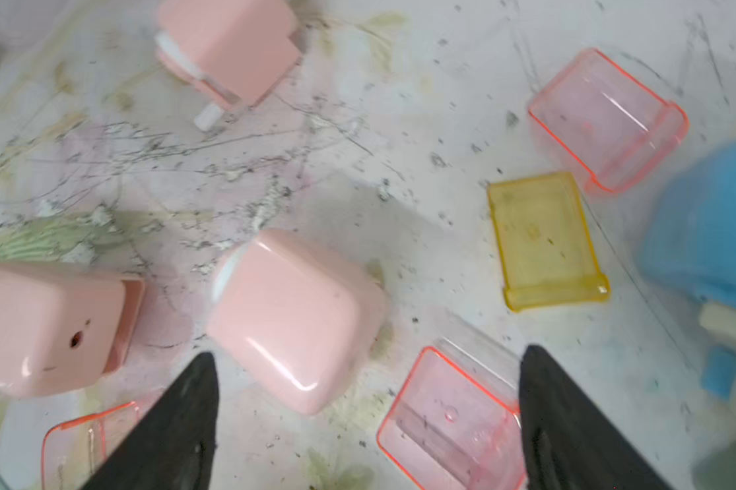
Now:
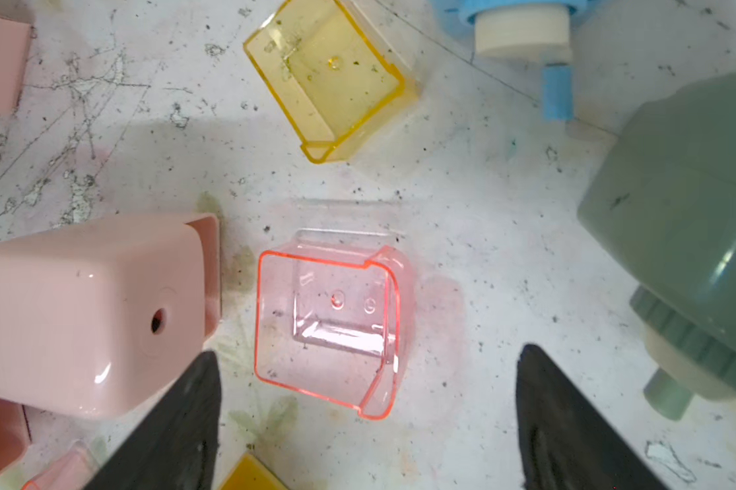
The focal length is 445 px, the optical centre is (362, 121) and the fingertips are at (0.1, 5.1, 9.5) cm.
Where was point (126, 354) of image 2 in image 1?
[334, 380]
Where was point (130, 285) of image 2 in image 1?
[359, 328]
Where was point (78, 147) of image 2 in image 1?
[290, 162]
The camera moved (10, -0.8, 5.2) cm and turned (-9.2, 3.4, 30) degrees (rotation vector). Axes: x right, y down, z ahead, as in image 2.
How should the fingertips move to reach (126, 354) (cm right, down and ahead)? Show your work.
Match in image 1: (334, 380)
Lens distortion: small
Without the rotation = (334, 380) rotated by (9.2, -3.4, -30) degrees = (418, 282)
Parallax in x = 418 − 126 = 292 px
Pixels from centre = 418 − 362 = 56 px
Depth = (focal length × move right − pixels from centre × move ahead) / parallax = (445 × 10 − 56 × 5.2) / 292 = (4450 − 291.2) / 292 = 4158.8 / 292 = 14.2 cm
Right of the camera ≈ -7.6 cm
Down from the camera ≈ 7.0 cm
Offset = (right, down, depth) − fingertips = (-7.6, 7.0, 14.2) − (0.1, 5.1, 9.5) = (-7.7, 1.9, 4.7) cm
Between the fingers? no
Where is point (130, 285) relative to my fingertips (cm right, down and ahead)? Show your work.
Match in image 1: (359, 328)
Lens distortion: small
Without the rotation = (359, 328) rotated by (9.2, -3.4, -30) degrees = (415, 231)
Parallax in x = 415 − 130 = 285 px
Pixels from centre = 415 − 362 = 53 px
Depth = (focal length × move right − pixels from centre × move ahead) / parallax = (445 × 10 − 53 × 5.2) / 285 = (4450 − 275.6) / 285 = 4174.4 / 285 = 14.6 cm
Right of the camera ≈ -7.6 cm
Down from the camera ≈ 5.0 cm
Offset = (right, down, depth) − fingertips = (-7.6, 5.0, 14.6) − (0.1, 5.1, 9.5) = (-7.7, -0.1, 5.1) cm
Between the fingers? no
